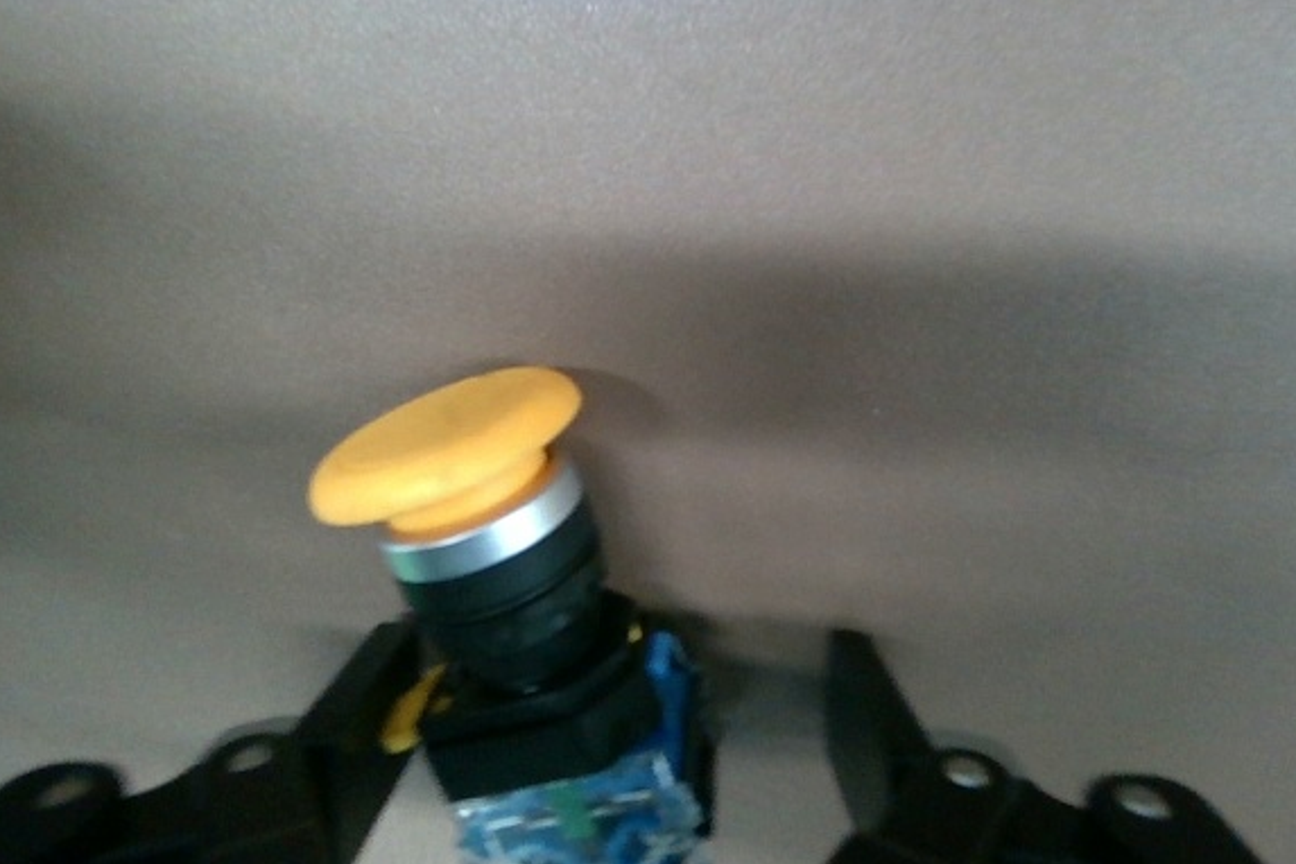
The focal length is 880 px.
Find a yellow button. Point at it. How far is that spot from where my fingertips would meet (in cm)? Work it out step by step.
Where the fingertips would meet: pixel (628, 661), depth: about 16.4 cm
Yellow button: pixel (437, 464), depth: about 11.5 cm
Ahead = object depth - fingertip depth = 11.5 - 16.4 = -4.9 cm
Right of the fingertips: about -2.2 cm
Down from the fingertips: about -4.4 cm
Total distance = sqrt(ahead^2 + right^2 + down^2) = sqrt((-4.9)^2 + (-2.2)^2 + (-4.4)^2) = 6.9 cm
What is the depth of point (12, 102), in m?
0.136
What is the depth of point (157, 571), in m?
0.154
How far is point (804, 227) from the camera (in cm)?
13.0
